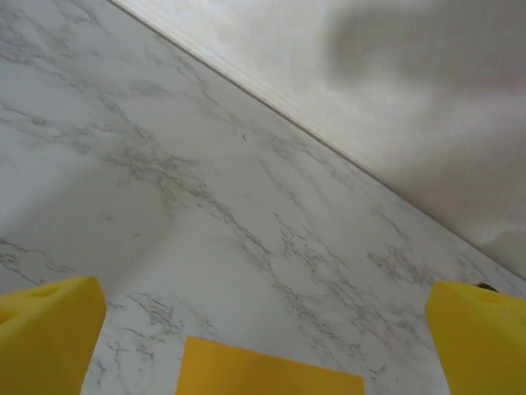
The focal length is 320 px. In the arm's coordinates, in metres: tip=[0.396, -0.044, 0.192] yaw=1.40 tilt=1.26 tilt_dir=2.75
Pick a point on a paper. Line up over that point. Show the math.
Paper: at (214, 368)
Where the gripper would land: (115, 378)
Gap right in the picture ≈ 0.073 m
Gap up in the picture ≈ 0.015 m
Picture right, in the arm's axes = (cos(yaw), sin(yaw)) = (cos(1.40), sin(1.40)) = (0.170, 0.985)
Picture up, in the arm's axes = (-sin(yaw), cos(yaw)) = (-0.985, 0.170)
Move = gap right · picture right + gap up · picture up = 0.073 · (0.170, 0.985) + 0.015 · (-0.985, 0.170) = (-0.002, 0.074) m
New position = tip + move = (0.396, -0.044) + (-0.002, 0.074) = (0.394, 0.030) m
Distance to move = √((-0.002)² + 0.074²) = 0.074 m
Lined up to begin with (within 0.02 m)? 0.074 ≥ 0.02, so no
